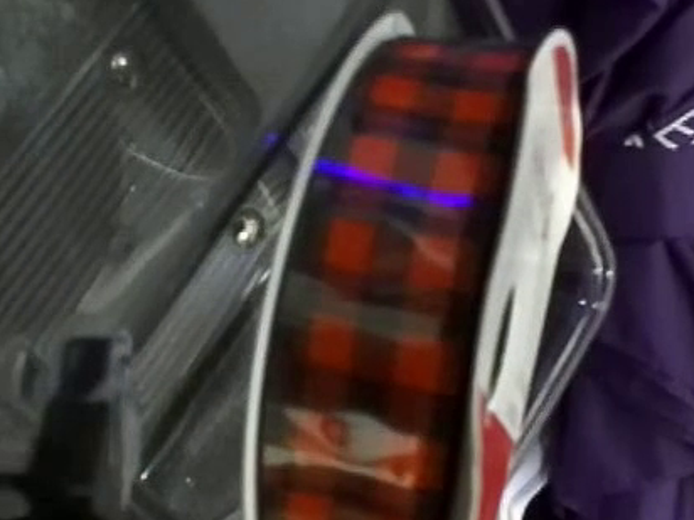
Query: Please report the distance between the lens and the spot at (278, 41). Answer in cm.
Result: approximately 27.3 centimetres
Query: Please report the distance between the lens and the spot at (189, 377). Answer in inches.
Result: approximately 10.9 inches
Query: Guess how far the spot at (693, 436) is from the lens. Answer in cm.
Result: approximately 33.7 centimetres
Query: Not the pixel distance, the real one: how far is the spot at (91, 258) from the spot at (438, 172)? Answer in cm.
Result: approximately 11.0 centimetres
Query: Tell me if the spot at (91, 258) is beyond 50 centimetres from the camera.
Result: no
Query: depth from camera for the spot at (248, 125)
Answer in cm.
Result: approximately 27.4 centimetres
